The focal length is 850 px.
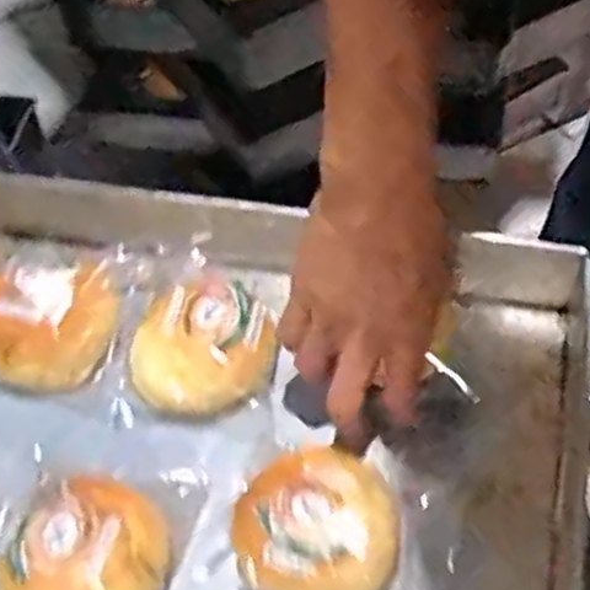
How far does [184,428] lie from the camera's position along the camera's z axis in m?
0.56

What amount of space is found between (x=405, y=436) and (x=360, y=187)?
0.18 m

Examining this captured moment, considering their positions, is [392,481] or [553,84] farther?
[553,84]

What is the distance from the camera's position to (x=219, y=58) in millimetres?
885

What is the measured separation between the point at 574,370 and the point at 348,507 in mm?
193

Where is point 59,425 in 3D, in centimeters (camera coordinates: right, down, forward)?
(-15.0, 8.4, 55.2)

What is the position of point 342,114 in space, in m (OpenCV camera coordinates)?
(0.023, -0.088, 0.419)

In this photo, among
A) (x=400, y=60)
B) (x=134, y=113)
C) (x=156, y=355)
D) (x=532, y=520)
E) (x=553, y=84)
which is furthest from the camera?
(x=553, y=84)

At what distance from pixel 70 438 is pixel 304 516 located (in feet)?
0.58

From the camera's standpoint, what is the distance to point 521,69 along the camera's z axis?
978 mm

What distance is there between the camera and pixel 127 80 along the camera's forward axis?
0.98 metres

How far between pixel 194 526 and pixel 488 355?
0.22 meters

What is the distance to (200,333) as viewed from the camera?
540 millimetres

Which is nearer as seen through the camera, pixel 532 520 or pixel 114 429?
pixel 532 520

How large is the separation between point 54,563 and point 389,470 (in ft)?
0.65

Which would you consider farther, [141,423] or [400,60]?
[141,423]

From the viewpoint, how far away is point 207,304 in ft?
1.80

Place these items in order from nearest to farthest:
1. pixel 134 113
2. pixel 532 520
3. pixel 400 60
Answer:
pixel 400 60
pixel 532 520
pixel 134 113

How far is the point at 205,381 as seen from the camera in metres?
0.53

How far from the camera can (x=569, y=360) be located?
55.2 cm

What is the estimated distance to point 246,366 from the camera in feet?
1.77

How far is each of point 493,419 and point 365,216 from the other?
175 millimetres

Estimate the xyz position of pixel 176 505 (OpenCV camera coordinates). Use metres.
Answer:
(-0.071, 0.126, 0.511)
